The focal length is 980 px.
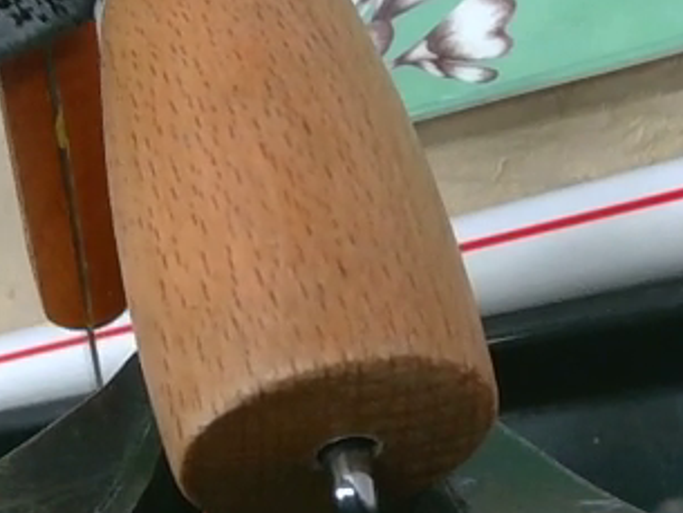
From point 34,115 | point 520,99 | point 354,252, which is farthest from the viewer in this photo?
point 520,99

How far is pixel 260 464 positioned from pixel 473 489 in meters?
0.017

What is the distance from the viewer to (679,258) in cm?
19.7

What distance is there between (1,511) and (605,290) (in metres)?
0.158

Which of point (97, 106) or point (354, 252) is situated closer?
point (354, 252)

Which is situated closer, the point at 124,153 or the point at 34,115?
the point at 124,153

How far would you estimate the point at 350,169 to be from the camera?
3.12 inches

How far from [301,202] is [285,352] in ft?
0.043

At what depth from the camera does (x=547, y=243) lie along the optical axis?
20.6cm

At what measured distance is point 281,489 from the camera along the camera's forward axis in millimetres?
79

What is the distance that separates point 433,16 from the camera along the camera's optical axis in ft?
0.879

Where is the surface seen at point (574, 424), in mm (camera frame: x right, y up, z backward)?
(50, -36, -215)

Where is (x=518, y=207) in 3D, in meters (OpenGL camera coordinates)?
(0.038, 0.011, -0.214)

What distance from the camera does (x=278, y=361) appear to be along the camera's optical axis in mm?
69

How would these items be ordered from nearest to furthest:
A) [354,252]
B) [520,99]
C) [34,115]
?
[354,252] < [34,115] < [520,99]

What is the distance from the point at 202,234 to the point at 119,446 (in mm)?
21

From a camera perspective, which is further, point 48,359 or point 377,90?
point 48,359

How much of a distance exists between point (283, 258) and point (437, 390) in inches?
0.60

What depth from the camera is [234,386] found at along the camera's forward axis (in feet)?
0.226

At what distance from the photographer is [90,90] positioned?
13.0 cm

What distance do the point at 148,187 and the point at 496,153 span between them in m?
0.178

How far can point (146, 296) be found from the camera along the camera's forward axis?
78 mm

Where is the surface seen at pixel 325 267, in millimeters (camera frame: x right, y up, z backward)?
(-1, -1, -73)
